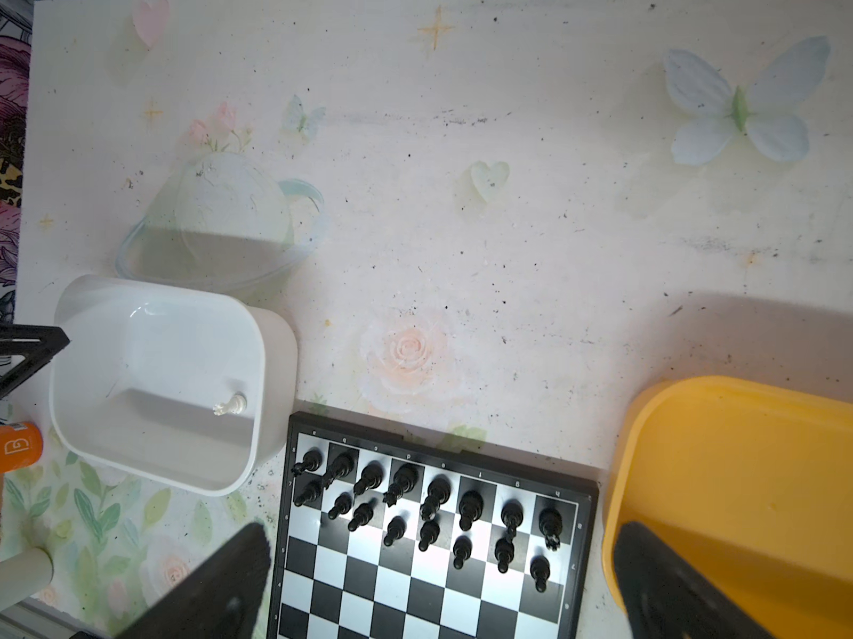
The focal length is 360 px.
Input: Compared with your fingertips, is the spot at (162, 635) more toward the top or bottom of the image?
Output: Bottom
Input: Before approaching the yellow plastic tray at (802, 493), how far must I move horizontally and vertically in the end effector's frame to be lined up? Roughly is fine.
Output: Right: 10 in, down: 5 in
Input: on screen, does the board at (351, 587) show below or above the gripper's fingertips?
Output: Below
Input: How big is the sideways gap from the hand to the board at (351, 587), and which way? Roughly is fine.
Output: Left: 3 in
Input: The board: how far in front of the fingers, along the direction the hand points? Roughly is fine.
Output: About 6 in
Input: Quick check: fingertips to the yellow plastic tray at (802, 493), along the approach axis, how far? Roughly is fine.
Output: About 5 in
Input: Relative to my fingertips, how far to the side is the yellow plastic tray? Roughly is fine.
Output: Right: 10 in
